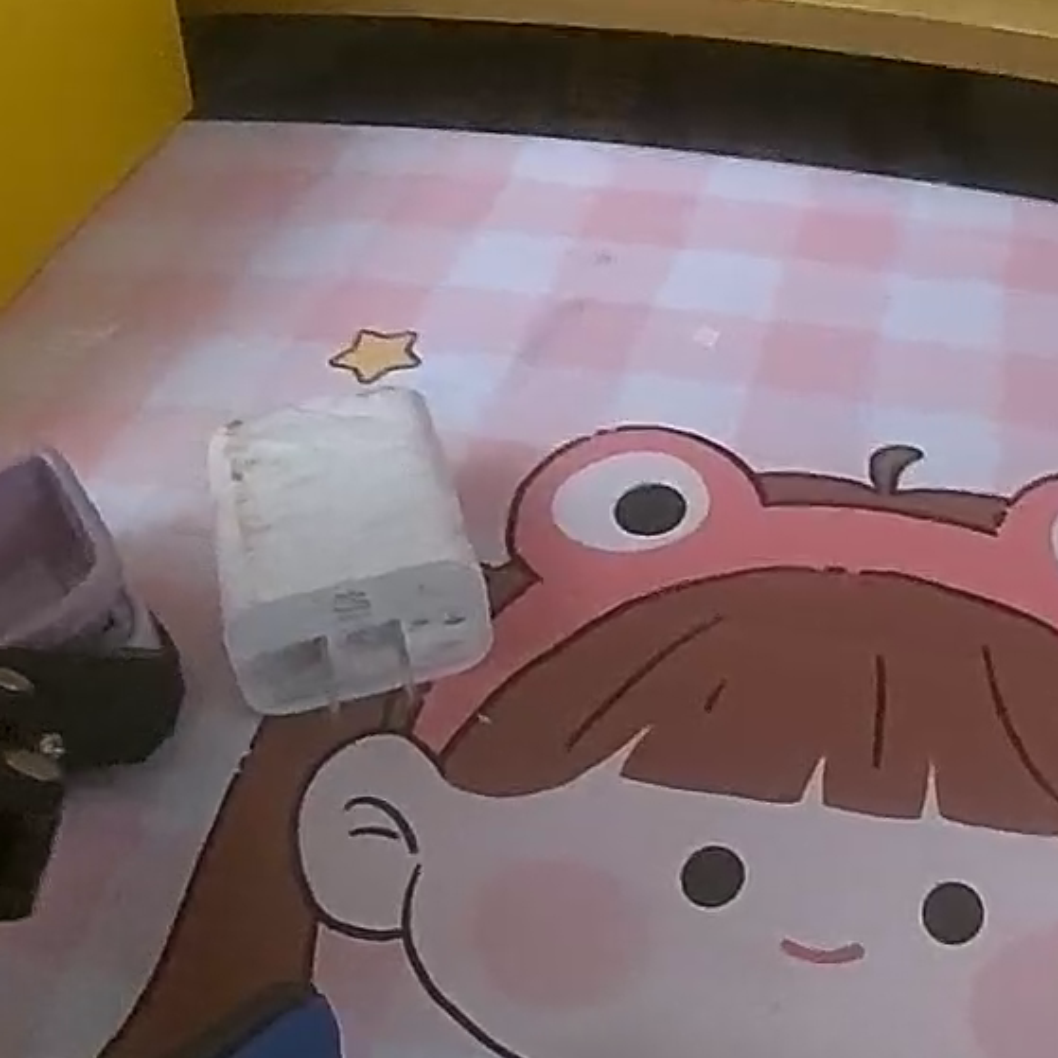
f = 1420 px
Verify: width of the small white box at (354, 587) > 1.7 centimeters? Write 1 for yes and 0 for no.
1
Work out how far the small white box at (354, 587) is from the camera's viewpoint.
~22.1 centimeters
